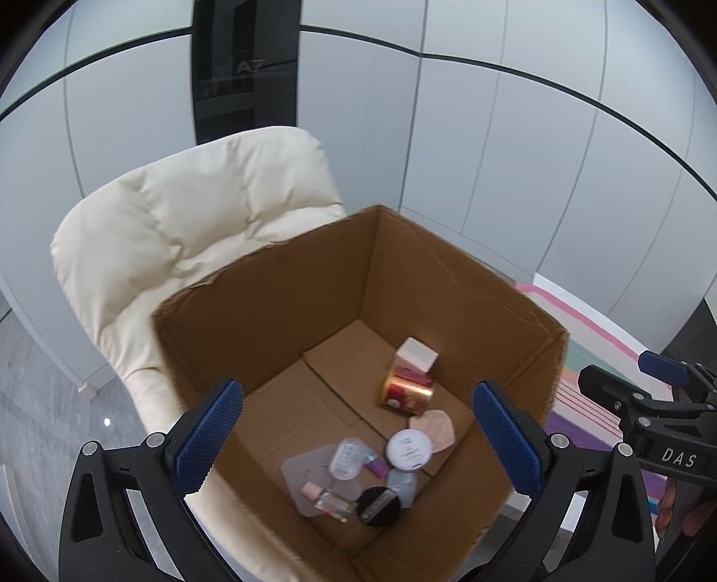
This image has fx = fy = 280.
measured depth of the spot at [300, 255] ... 0.286 m
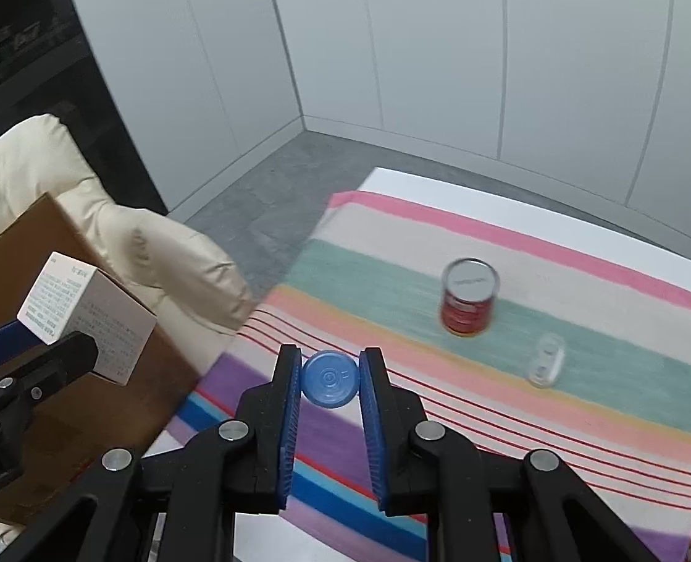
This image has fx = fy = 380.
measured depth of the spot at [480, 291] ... 0.347 m
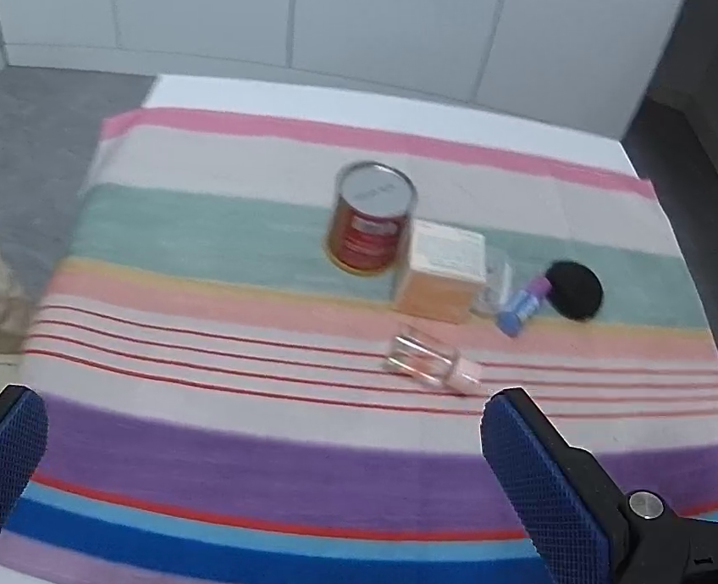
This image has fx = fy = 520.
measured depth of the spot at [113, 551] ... 0.236 m
